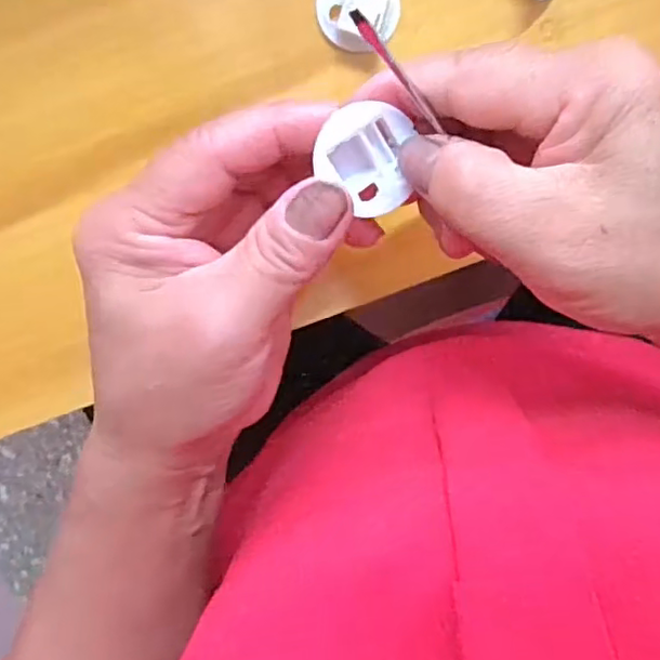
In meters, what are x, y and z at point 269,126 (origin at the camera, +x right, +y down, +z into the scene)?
(-0.017, -0.058, 0.187)

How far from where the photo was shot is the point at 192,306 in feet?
0.62

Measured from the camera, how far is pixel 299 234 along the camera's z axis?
186 mm

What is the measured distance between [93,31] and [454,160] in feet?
0.62

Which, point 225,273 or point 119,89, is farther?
point 119,89

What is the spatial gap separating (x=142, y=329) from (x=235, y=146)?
2.26 inches

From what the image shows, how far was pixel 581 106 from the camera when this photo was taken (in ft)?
0.51

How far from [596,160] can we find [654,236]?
0.02 metres

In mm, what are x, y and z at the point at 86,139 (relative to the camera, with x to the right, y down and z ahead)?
(-106, -85, 296)

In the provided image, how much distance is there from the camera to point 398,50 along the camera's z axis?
26.3 centimetres

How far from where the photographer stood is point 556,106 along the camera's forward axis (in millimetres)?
159

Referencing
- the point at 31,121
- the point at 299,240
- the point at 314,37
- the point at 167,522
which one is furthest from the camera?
the point at 31,121

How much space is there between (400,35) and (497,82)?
111 mm

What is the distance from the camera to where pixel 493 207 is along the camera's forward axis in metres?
0.17

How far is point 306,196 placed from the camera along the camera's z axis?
0.593 ft

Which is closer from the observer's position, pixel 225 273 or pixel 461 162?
pixel 461 162

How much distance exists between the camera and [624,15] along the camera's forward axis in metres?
0.26

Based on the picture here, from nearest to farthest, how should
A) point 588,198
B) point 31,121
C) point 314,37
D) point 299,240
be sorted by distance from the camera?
1. point 588,198
2. point 299,240
3. point 314,37
4. point 31,121

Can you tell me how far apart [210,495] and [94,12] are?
0.20 m

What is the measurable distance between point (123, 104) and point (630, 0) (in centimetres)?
21.8

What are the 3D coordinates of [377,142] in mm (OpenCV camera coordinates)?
(14, -56, 195)

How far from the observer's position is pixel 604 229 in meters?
0.15

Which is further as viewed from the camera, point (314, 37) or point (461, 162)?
point (314, 37)
